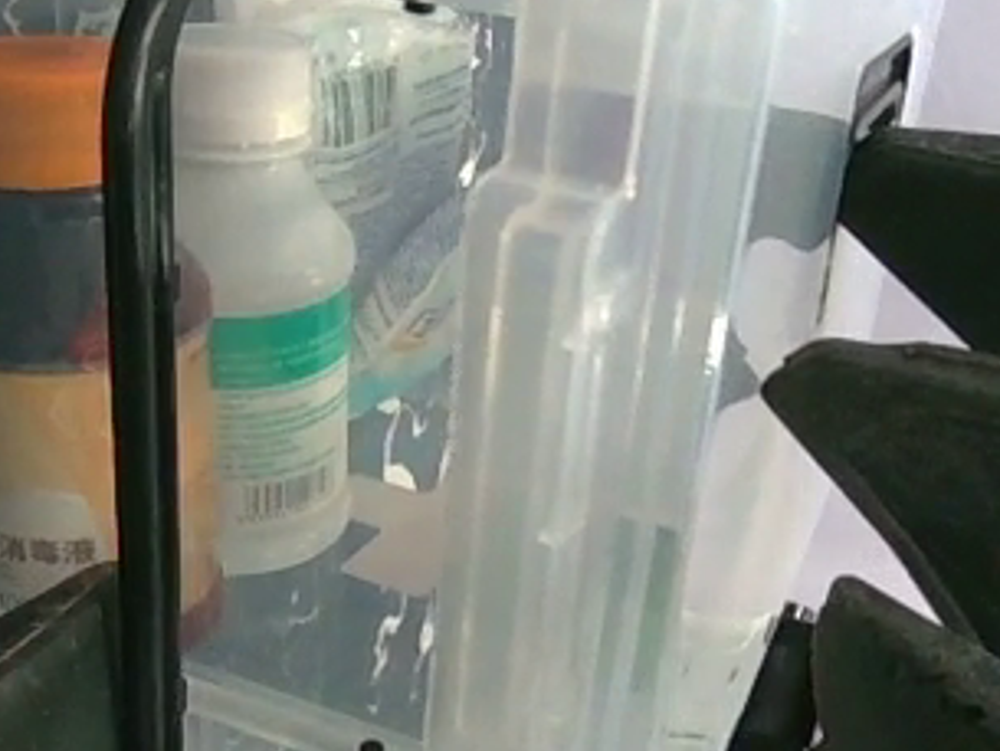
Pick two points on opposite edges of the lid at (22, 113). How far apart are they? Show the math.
Actual size ≈ 2.0 cm
Endpoints: (22, 37), (22, 188)
Size in pixels = 188 - 37 = 151 px
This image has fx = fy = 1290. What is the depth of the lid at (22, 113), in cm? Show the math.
Distance from the camera = focal length · actual size / size in pixels = 1290 · 2.0 / 151 = 17.1 cm
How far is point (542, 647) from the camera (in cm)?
14.1
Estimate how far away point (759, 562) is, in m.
0.23
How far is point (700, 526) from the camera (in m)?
0.15
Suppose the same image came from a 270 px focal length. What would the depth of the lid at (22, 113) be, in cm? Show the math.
Distance from the camera = focal length · actual size / size in pixels = 270 · 2.0 / 151 = 3.6 cm
